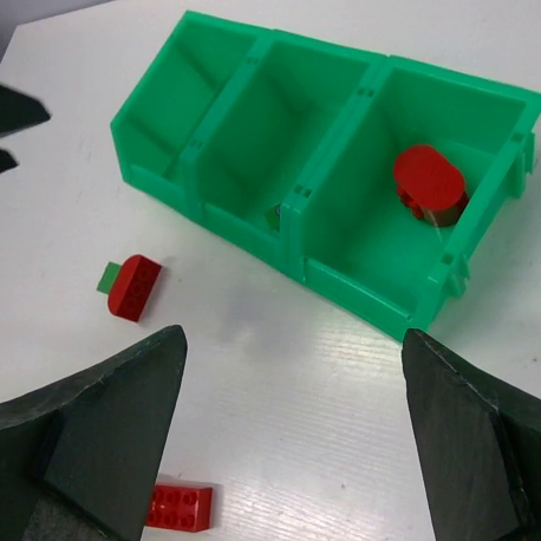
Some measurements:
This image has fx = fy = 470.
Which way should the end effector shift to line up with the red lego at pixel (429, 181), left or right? right
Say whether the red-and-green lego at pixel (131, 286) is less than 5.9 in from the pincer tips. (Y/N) N
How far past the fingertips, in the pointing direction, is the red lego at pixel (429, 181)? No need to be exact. 20 cm
